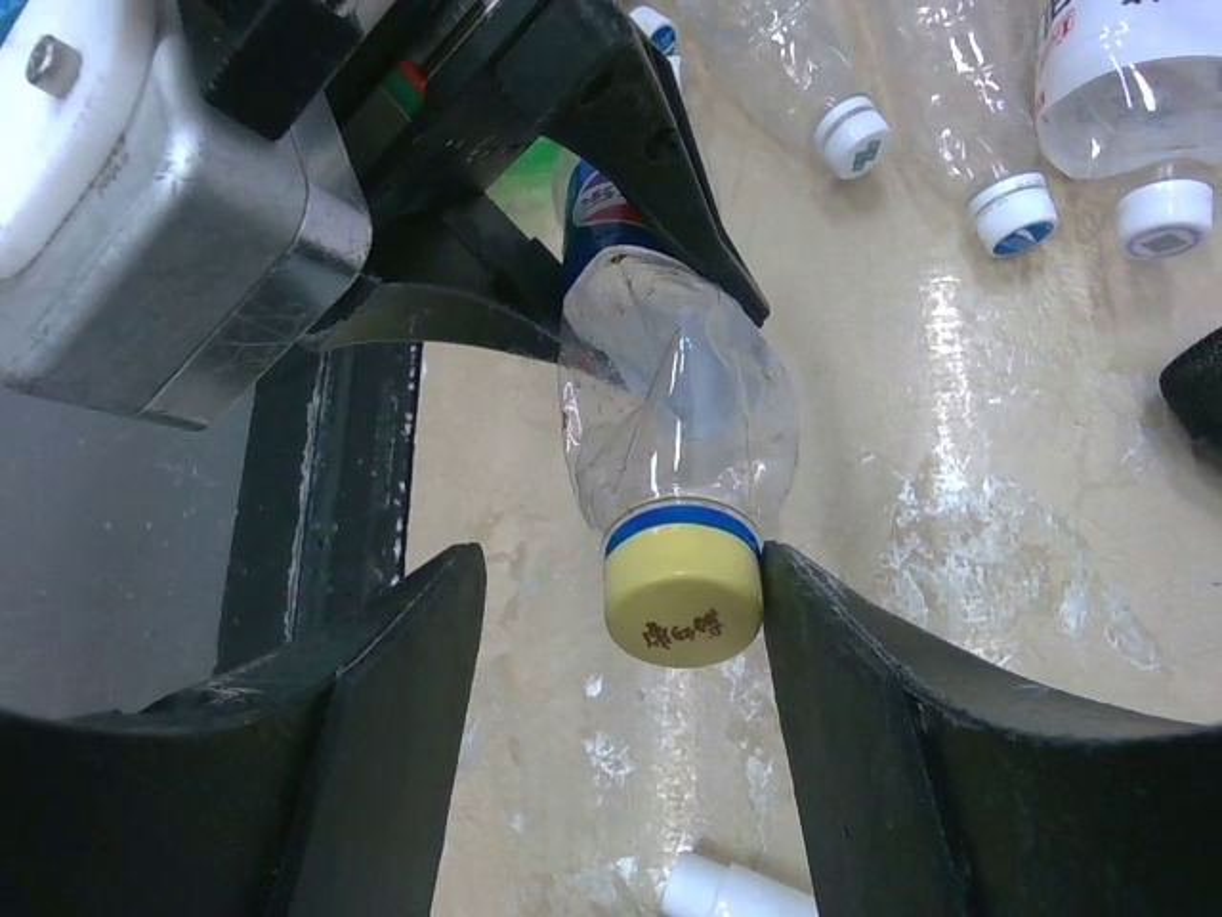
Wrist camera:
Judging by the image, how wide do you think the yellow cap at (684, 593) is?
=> 28 millimeters
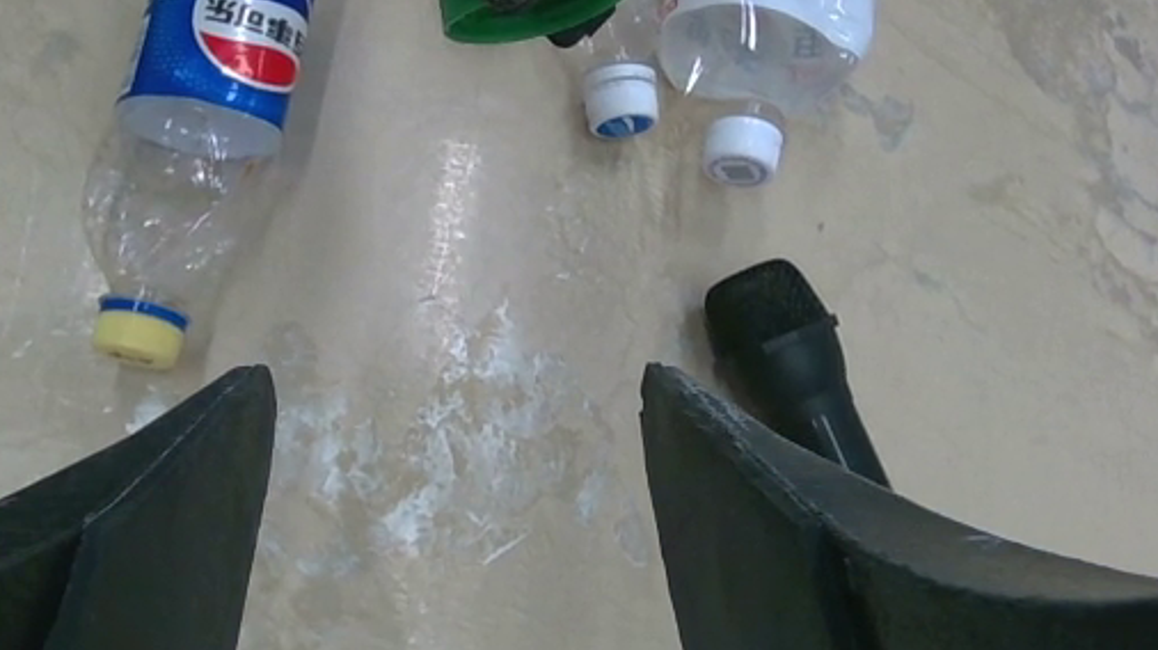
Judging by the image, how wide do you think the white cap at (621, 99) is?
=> 32 millimeters
